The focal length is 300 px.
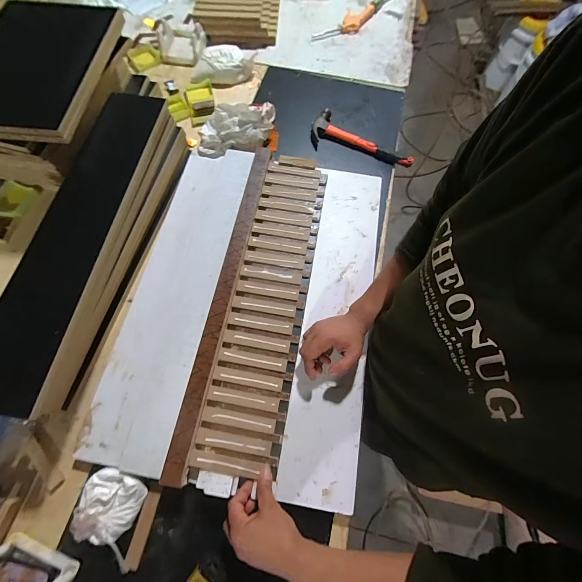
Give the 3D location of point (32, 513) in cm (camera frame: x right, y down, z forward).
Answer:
(-38.2, 32.9, 43.6)

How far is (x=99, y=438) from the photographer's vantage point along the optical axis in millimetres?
458

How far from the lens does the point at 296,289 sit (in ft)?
1.75

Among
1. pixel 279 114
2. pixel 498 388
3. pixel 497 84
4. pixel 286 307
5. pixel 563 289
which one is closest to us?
pixel 563 289

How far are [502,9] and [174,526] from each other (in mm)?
2905

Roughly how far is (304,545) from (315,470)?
116 mm

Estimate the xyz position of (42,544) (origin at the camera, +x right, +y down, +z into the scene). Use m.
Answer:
(-0.353, 0.360, 0.420)

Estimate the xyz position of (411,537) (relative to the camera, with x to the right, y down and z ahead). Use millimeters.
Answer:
(440, 895, 1074)

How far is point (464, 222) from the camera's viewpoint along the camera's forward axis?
0.25 meters

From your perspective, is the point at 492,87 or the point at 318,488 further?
the point at 492,87

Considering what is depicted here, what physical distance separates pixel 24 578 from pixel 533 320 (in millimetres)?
652

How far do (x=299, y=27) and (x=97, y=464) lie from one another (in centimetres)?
116.8

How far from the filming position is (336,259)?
57.9 cm

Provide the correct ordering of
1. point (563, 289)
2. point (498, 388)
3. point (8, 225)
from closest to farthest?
1. point (563, 289)
2. point (498, 388)
3. point (8, 225)

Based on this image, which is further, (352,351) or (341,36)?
(341,36)

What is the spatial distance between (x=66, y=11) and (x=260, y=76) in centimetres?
43.0

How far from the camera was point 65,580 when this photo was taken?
0.40 metres

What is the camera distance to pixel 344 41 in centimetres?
87.3

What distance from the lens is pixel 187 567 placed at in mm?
421

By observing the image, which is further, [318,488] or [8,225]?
[8,225]

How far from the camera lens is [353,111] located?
30.07 inches

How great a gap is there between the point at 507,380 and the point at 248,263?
0.43 meters

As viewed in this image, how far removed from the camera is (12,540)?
0.42m
